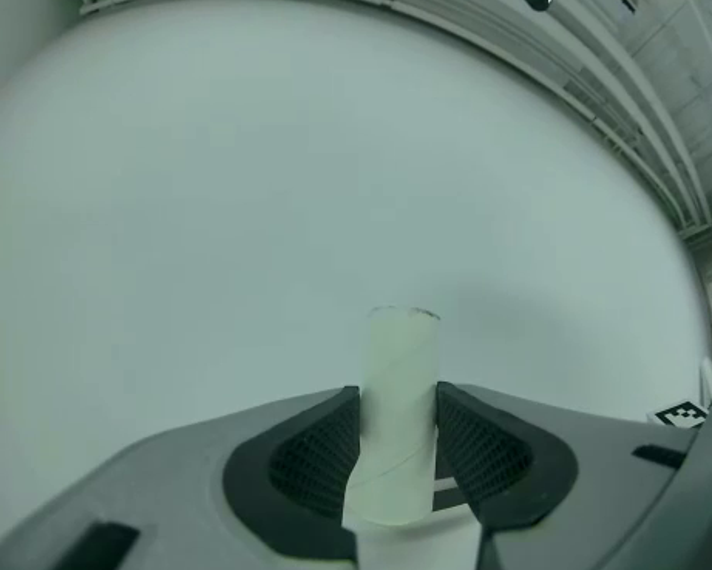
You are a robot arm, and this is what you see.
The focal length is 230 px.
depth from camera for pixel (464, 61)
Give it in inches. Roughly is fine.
The depth is 27 in.
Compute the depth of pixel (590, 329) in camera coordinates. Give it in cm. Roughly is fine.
Maybe 38 cm.
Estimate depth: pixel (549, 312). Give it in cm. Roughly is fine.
Approximately 36 cm.
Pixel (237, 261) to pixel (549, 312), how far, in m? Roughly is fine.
I get 0.53 m.
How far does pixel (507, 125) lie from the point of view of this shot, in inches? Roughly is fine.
22 in from the camera.
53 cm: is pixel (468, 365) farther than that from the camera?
No
